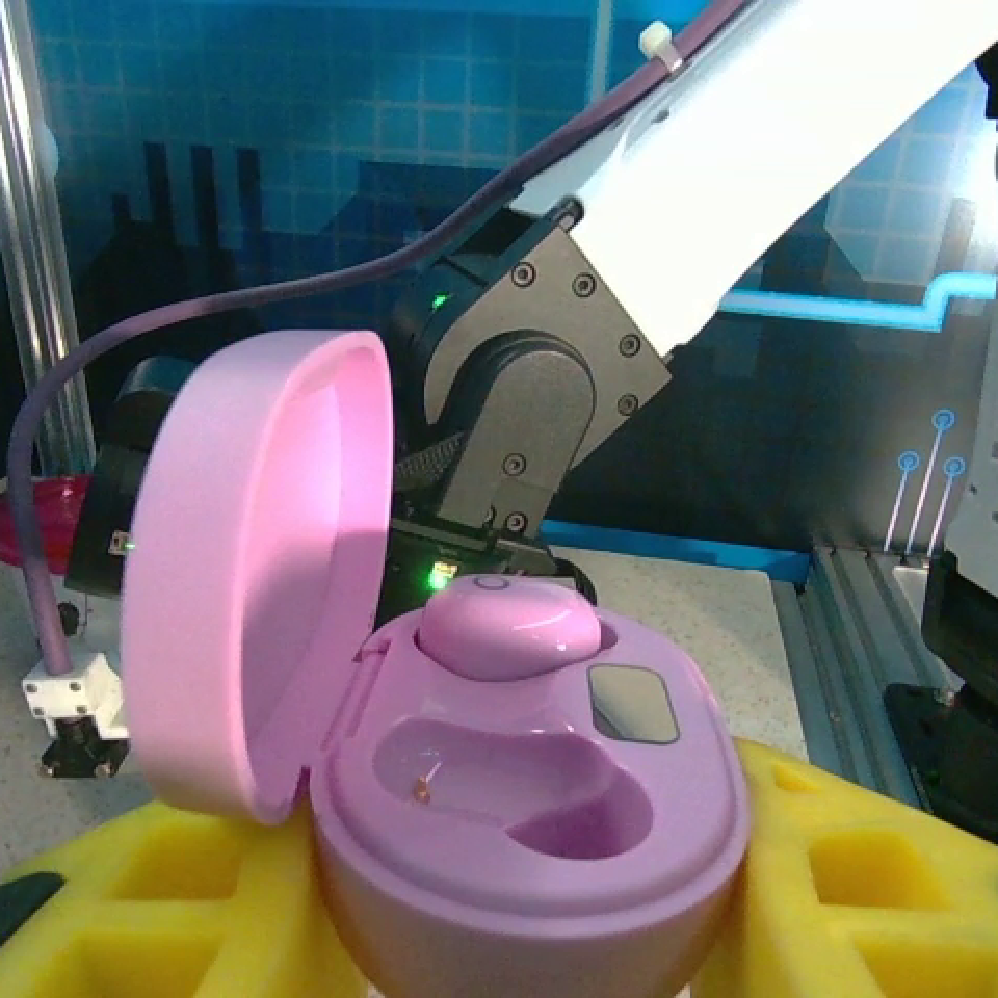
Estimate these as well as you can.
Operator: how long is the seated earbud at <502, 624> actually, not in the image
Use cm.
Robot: About 2.1 centimeters.
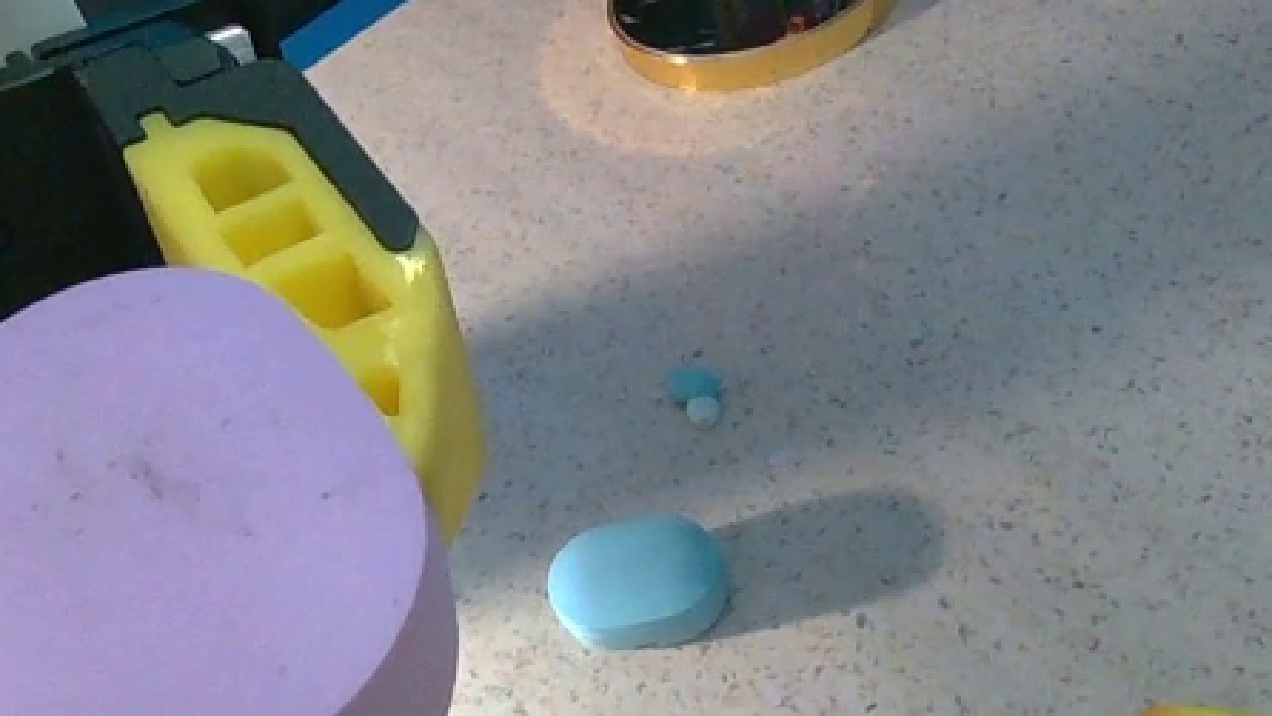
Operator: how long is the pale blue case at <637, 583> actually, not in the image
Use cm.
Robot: About 6.1 centimeters.
